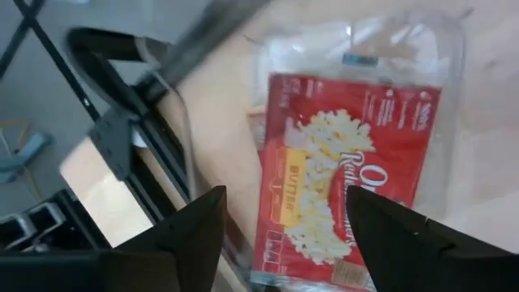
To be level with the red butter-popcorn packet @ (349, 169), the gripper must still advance 62 mm.
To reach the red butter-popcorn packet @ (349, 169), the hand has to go right.
